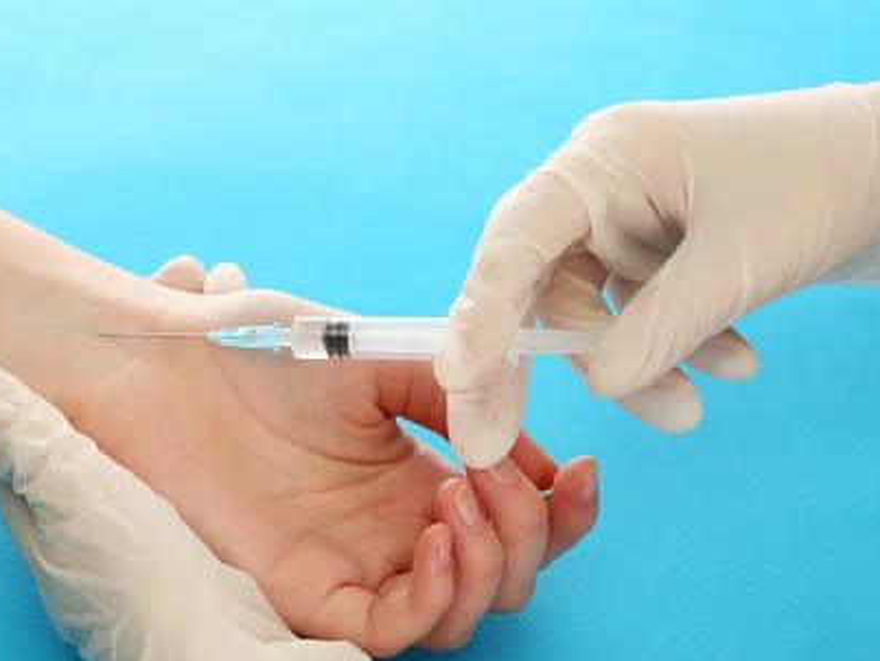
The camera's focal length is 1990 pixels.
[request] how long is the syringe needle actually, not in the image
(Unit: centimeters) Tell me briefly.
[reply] It's about 2.6 centimetres long.
